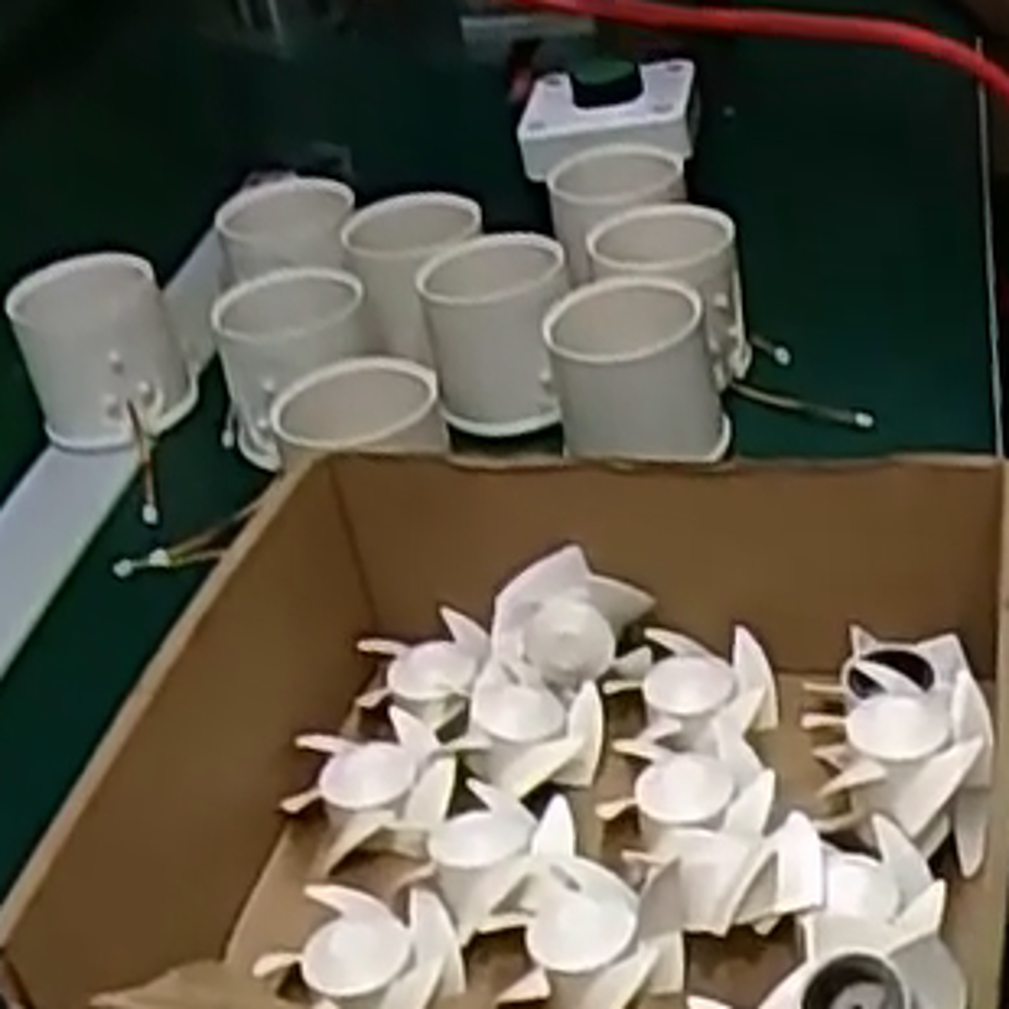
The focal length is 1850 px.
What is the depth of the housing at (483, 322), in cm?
64.5
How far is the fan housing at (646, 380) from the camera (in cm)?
61.8
